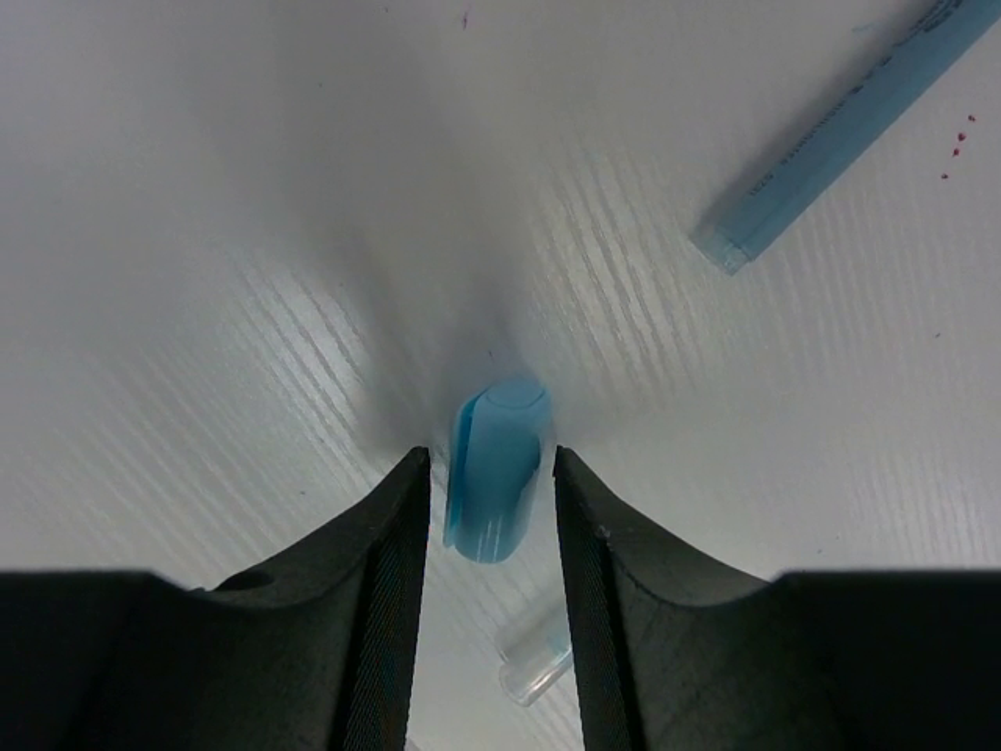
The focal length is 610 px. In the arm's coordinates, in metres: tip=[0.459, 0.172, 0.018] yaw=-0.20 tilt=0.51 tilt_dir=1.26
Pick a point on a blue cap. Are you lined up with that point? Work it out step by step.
Blue cap: at (498, 434)
Spot straight below the gripper: (489, 462)
Gap right in the picture ≈ 0.002 m
Gap up in the picture ≈ 0.007 m
Picture right, in the arm's axes = (cos(yaw), sin(yaw)) = (cos(-0.20), sin(-0.20)) = (0.980, -0.199)
Picture up, in the arm's axes = (-sin(yaw), cos(yaw)) = (0.199, 0.980)
Move = gap right × picture right + gap up × picture up = 0.002 × (0.980, -0.199) + 0.007 × (0.199, 0.980) = (0.003, 0.006) m
New position = tip + move = (0.459, 0.172) + (0.003, 0.006) = (0.462, 0.178) m
Distance to move = √(0.003² + 0.006²) = 0.007 m
Lined up (within 0.02 m)? 0.007 < 0.02, so yes
